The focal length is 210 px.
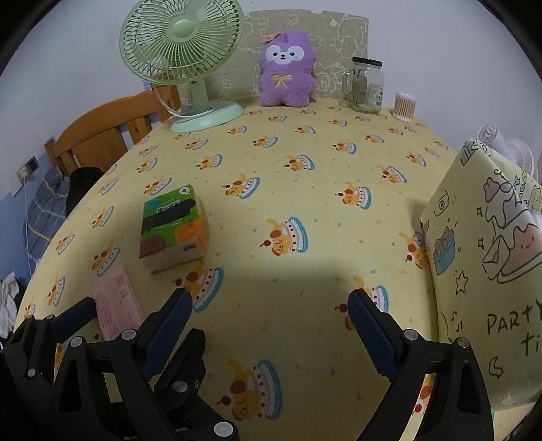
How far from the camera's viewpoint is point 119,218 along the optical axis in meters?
0.201

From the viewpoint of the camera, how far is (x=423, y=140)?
30.1 cm

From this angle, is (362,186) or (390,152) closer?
(362,186)

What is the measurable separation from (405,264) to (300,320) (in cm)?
9.4

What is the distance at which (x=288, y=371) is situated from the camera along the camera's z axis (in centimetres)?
10.0

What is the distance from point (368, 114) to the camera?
0.393 meters

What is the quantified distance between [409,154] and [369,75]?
242 millimetres

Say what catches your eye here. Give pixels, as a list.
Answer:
- yellow party bag (491, 258)

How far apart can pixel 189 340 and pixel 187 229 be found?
0.082m

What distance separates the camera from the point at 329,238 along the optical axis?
0.161 metres

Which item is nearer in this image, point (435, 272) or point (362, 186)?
point (435, 272)

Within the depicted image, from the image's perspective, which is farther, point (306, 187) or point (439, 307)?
point (306, 187)

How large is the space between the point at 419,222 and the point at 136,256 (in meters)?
0.270

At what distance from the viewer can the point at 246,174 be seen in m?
0.230

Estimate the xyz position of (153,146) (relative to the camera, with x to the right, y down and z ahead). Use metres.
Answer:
(-0.227, -0.170, 0.338)

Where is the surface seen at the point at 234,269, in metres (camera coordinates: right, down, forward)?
(-0.025, 0.026, 0.148)

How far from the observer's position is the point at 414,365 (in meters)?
0.048

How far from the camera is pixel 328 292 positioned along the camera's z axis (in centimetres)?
13.1
